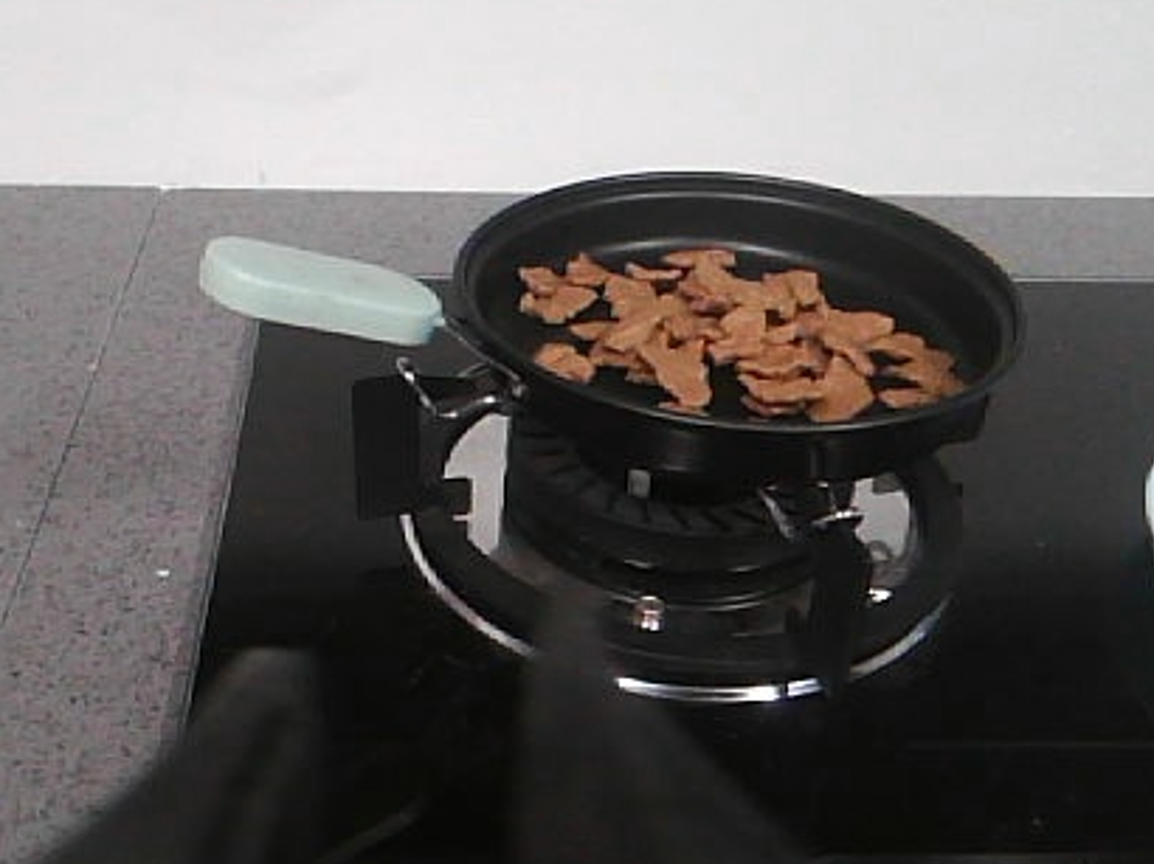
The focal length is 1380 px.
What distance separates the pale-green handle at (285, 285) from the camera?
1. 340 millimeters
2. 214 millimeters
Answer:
1. 340 millimeters
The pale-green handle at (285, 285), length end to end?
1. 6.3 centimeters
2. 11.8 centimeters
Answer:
1. 6.3 centimeters
